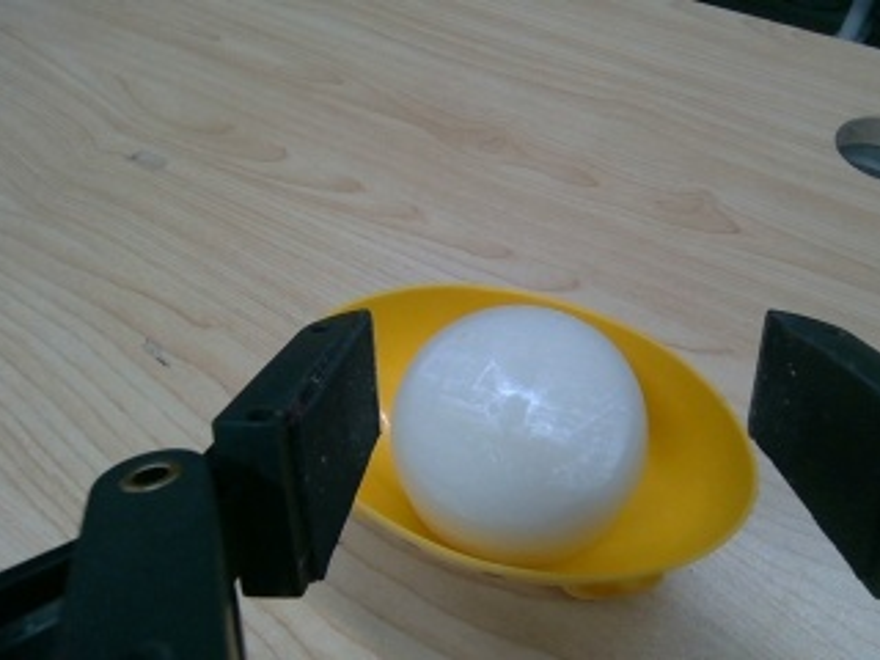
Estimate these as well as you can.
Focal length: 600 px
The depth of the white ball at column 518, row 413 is 14 cm.
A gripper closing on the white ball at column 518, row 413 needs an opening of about 6 cm.
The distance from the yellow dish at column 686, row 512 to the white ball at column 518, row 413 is 5 cm.
